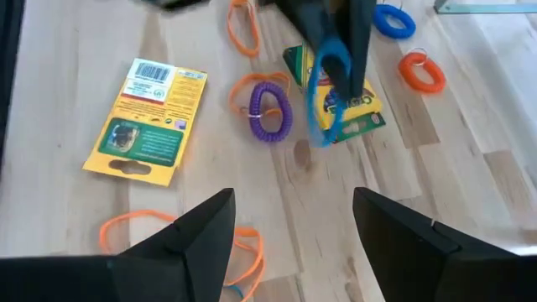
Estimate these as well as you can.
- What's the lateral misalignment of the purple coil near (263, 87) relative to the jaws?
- left 0.021 meters
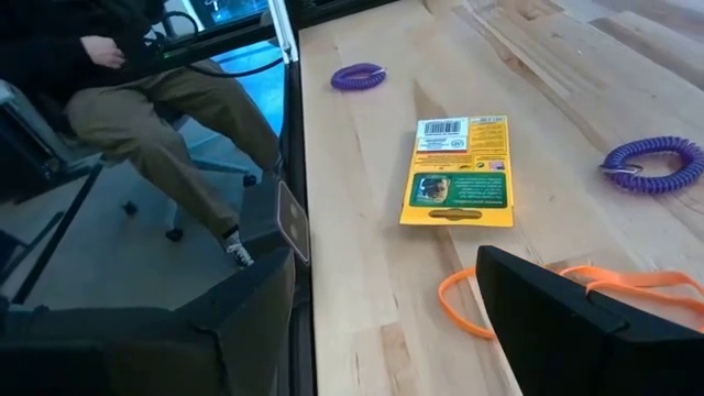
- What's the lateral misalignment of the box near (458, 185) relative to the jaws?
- right 0.057 meters
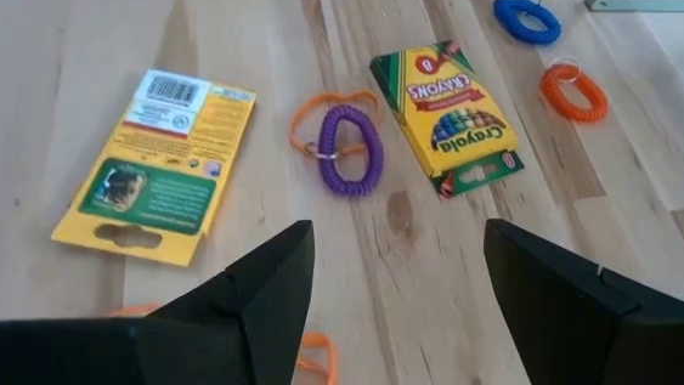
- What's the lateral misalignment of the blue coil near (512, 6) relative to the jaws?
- right 0.112 meters
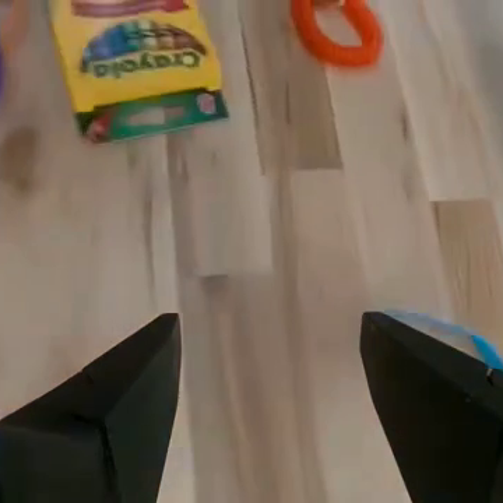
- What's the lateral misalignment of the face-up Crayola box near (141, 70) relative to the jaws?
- left 0.055 meters
